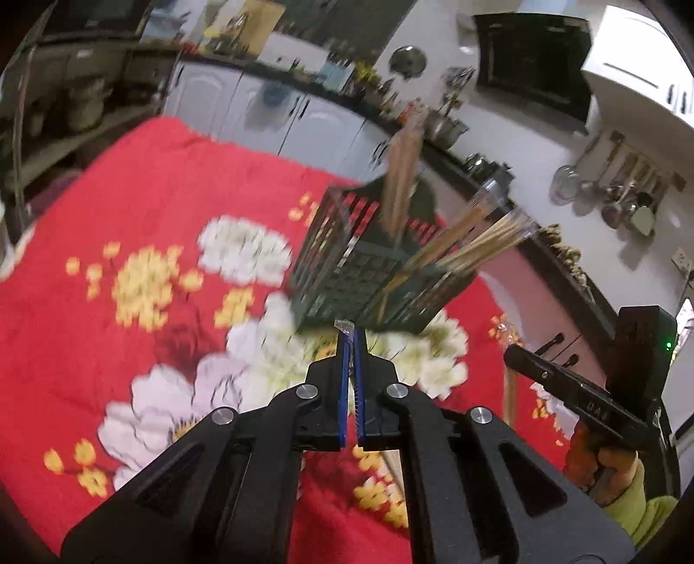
> So how far away from us is the point at column 358, row 112 in this picture? In inches, please. Answer in JSON.
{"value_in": 57}
> the point at column 253, row 205 or the point at column 305, row 496 nearer to camera
Answer in JSON.
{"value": "point at column 305, row 496"}
> How far away does the point at column 344, row 192 sit from the point where this was shot? In inches, please. Answer in JSON.
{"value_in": 10}
> How far does the camera sit from the point at column 518, row 142? In inches, please. Answer in JSON.
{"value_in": 43}
